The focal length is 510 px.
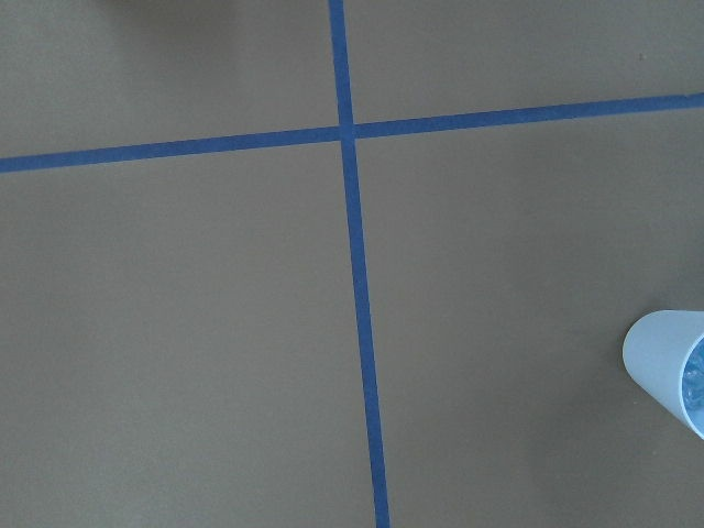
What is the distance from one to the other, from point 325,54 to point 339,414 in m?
0.248

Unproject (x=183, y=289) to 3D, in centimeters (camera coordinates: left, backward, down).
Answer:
(11.8, -35.7, 1.6)

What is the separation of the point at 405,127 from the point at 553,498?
0.282 meters

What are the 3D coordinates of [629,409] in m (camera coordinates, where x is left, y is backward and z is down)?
(-0.194, -0.358, 0.100)

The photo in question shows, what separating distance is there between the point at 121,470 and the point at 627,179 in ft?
1.342

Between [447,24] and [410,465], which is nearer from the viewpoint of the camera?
[447,24]

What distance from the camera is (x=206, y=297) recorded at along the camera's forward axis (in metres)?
0.357

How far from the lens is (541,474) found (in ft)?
1.191

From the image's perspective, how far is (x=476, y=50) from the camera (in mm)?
343

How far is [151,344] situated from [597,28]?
37.4cm

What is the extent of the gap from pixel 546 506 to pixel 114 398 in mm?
317

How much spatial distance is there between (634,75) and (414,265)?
195mm

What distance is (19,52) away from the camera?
0.347 m

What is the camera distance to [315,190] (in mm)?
351

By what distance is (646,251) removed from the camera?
1.149 feet

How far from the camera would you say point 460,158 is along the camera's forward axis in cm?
34.8

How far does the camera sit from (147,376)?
0.362 meters

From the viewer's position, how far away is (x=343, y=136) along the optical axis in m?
0.348

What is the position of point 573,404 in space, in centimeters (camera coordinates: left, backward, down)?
(-15.5, -35.9, 9.6)
